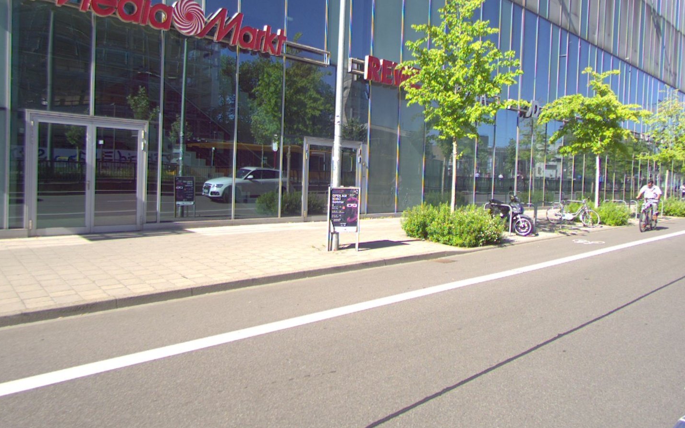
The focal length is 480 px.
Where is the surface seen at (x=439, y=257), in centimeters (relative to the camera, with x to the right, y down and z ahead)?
(202, 87, 1025)

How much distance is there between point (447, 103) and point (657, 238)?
770cm

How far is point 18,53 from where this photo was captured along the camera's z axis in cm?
863

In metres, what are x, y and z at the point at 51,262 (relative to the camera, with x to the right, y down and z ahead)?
(-4.45, 0.72, 7.07)

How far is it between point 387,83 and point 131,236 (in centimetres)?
992

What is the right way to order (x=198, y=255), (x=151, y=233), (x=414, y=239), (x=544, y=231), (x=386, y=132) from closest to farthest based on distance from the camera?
(x=198, y=255), (x=151, y=233), (x=414, y=239), (x=544, y=231), (x=386, y=132)

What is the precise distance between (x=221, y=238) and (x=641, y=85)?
33647 mm

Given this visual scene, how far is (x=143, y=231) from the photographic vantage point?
10.5 m

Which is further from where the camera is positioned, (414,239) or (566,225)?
(566,225)

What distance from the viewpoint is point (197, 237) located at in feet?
32.8

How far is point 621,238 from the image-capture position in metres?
14.1

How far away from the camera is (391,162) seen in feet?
54.2

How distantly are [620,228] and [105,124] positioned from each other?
54.3 ft

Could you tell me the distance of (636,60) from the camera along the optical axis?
106 ft

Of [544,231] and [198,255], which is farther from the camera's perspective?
[544,231]

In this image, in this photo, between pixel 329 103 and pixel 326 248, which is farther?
pixel 329 103

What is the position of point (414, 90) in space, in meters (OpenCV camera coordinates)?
(2.04, -3.40, 13.55)

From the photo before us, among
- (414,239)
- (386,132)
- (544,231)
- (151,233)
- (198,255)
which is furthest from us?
(386,132)

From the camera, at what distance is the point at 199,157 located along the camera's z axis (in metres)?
12.0

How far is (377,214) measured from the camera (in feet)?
52.5

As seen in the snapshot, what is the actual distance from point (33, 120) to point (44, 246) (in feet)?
8.44

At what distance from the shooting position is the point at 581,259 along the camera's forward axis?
1009 centimetres

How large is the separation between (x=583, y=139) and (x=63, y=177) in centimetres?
2646
